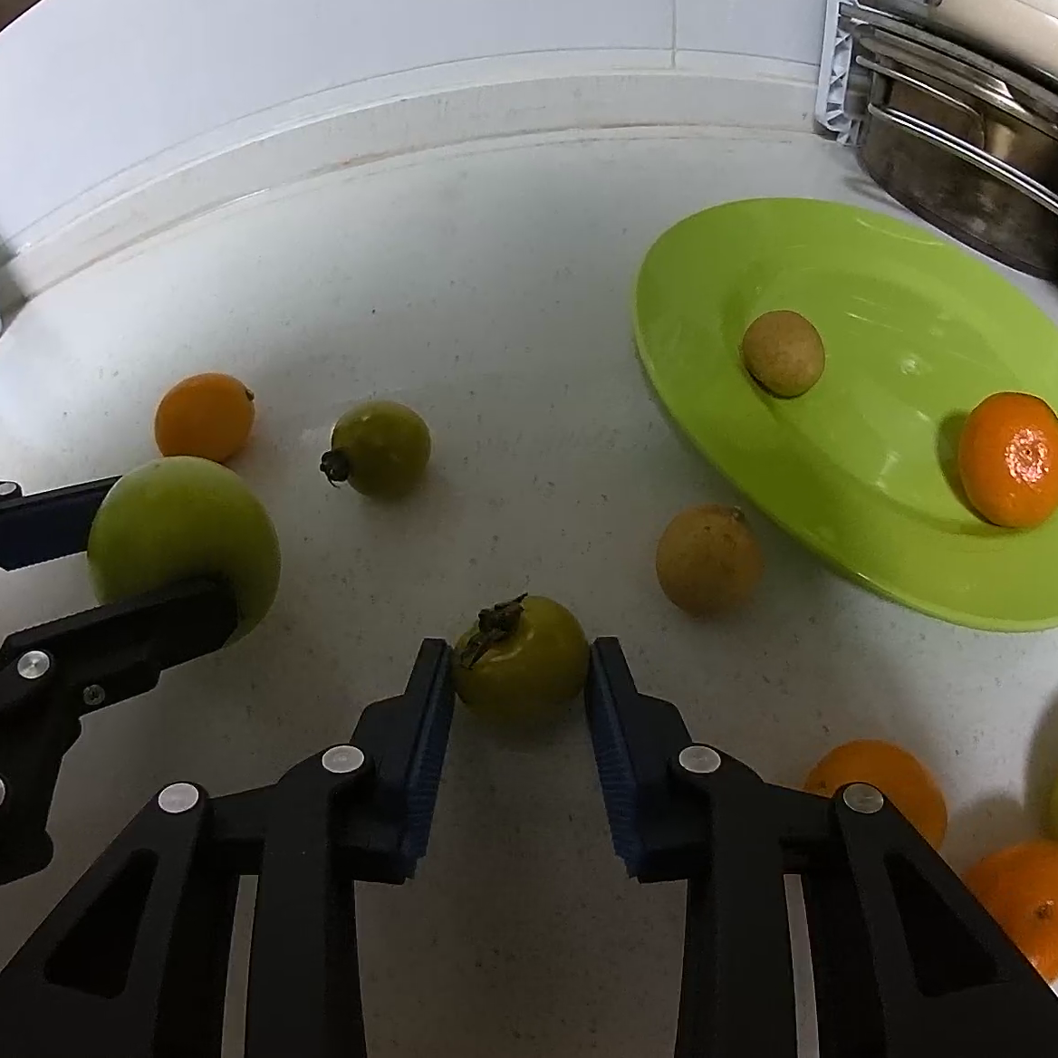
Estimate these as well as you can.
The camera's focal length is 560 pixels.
1. Which of the small green persimmon and the brown longan is at the front, depth-wise?
small green persimmon
2. Please tell me the depth of the green plate as seen from the camera. (Unit: millimeters) Roughly is fine. Just the number.
194
3. How wide is the small green persimmon where the fingers would close on it (millimeters)? Roughly is fine. Just the number.
27
4. How far is the green plate at pixel (x=910, y=306) located from the small green persimmon at pixel (x=523, y=667) (millimeters)? Roughly is fine. Just the number.
230
